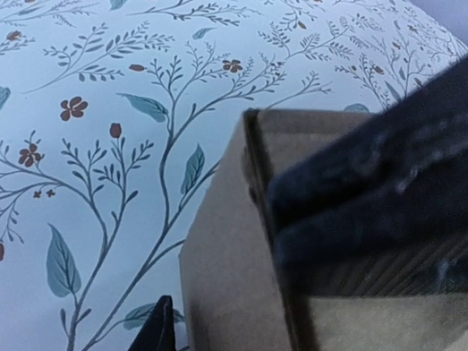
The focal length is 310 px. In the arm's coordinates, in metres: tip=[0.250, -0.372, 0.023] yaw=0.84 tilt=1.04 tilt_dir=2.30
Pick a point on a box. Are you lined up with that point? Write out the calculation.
Box: at (248, 326)
Spot straight below the gripper: (205, 310)
Offset right in the picture ≈ -0.001 m
Offset up in the picture ≈ -0.006 m
Picture right, in the arm's axes = (cos(yaw), sin(yaw)) = (cos(0.84), sin(0.84)) = (0.667, 0.745)
Picture up, in the arm's axes = (-sin(yaw), cos(yaw)) = (-0.745, 0.667)
Move = offset right × picture right + offset up × picture up = -0.001 × (0.667, 0.745) + (-0.006) × (-0.745, 0.667) = (0.004, -0.005) m
Target = tip + move = (0.250, -0.372) + (0.004, -0.005) = (0.254, -0.377) m
Length of the move = √(0.004² + (-0.005)²) = 0.006 m
Lined up (within 0.02 m)? 0.006 < 0.02, so yes
